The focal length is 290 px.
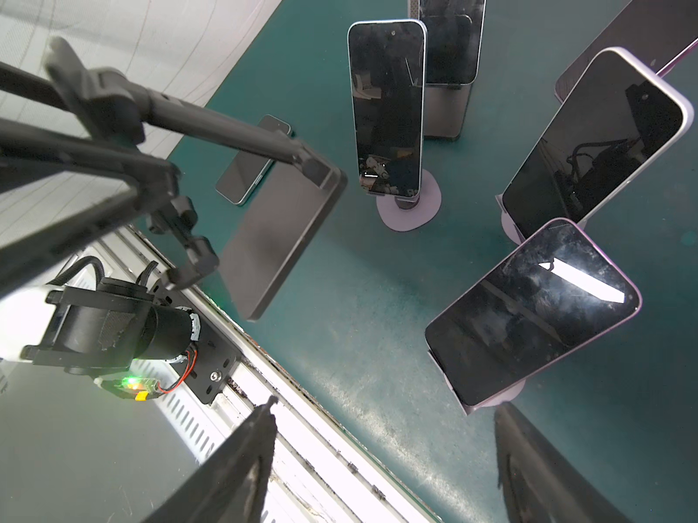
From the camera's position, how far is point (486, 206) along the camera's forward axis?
330 millimetres

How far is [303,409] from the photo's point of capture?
35.1 centimetres

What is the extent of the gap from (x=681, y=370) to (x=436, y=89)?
0.397 m

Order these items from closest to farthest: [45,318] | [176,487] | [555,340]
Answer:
[555,340] → [45,318] → [176,487]

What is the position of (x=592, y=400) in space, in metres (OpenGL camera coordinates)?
(0.221, -0.119, -0.243)

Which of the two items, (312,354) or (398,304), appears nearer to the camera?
(398,304)

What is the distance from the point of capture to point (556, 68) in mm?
342

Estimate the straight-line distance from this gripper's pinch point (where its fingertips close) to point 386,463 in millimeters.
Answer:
251

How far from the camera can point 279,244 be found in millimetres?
200

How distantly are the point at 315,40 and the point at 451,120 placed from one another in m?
0.327

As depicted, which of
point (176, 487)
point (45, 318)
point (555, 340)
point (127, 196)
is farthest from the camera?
point (176, 487)

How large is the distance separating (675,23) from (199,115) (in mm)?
362

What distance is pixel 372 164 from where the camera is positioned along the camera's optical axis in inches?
12.10

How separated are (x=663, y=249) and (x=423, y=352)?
255mm

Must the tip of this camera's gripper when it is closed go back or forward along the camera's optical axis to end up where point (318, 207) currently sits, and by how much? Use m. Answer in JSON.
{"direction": "forward", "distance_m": 0.091}

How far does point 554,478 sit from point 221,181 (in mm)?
539

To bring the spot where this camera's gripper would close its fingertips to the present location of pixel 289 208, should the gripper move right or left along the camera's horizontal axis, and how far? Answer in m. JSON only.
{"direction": "left", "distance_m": 0.049}

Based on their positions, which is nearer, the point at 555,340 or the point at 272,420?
the point at 272,420

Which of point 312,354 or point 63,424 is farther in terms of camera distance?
point 63,424

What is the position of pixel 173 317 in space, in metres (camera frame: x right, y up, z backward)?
(-0.215, -0.065, -0.398)

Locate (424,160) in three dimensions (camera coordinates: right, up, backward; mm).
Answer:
(103, 128, -379)

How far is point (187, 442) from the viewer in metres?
0.394

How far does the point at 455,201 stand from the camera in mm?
347

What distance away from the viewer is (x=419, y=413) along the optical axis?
0.299 m

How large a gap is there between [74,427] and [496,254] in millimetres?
612

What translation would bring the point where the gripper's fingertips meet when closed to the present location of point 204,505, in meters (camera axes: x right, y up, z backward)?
(-0.040, 0.002, 0.031)

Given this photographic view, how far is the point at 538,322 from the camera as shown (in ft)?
0.615
